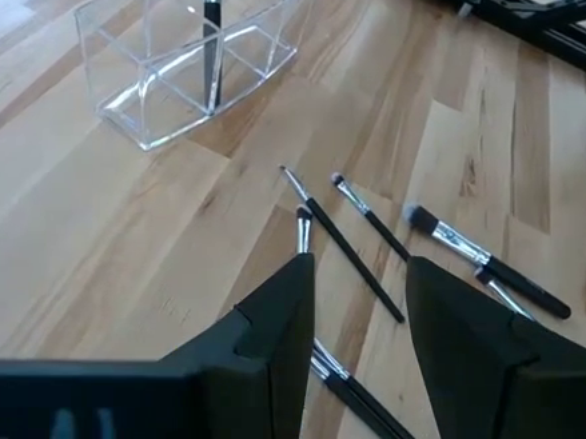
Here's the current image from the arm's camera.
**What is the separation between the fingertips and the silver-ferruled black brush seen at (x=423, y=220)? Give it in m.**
0.224 metres, roughly.

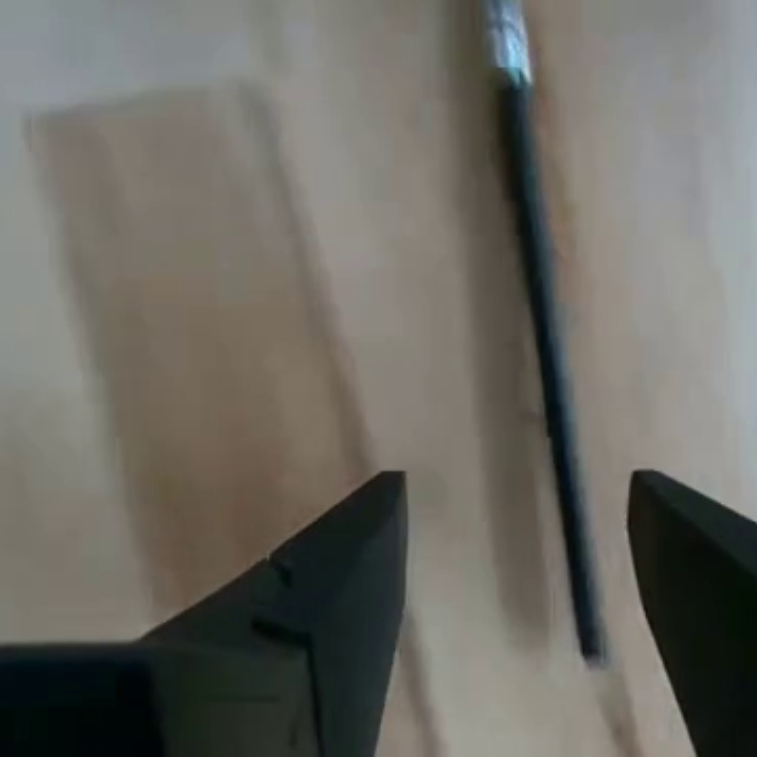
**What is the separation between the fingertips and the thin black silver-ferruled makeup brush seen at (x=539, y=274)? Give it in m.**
0.041 metres, roughly.

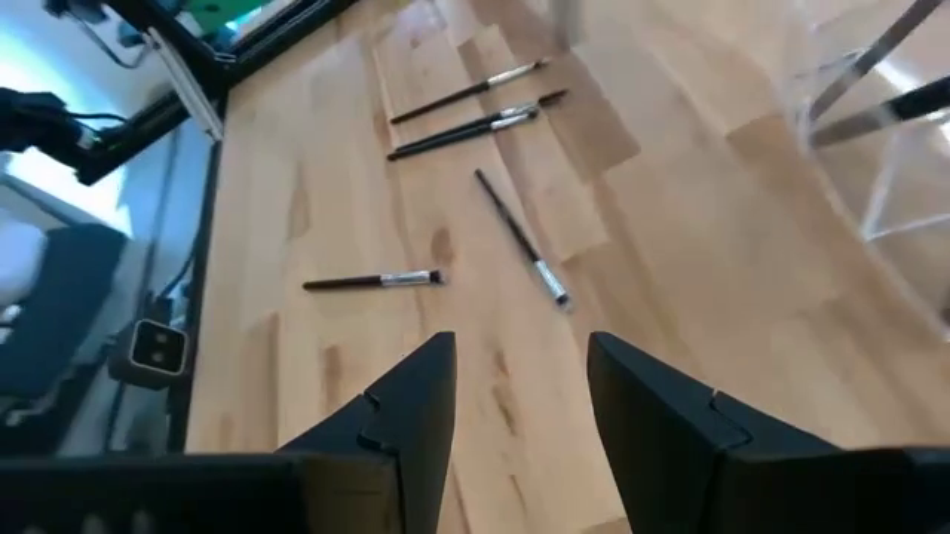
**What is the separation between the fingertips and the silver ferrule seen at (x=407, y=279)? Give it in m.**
0.248 metres, roughly.

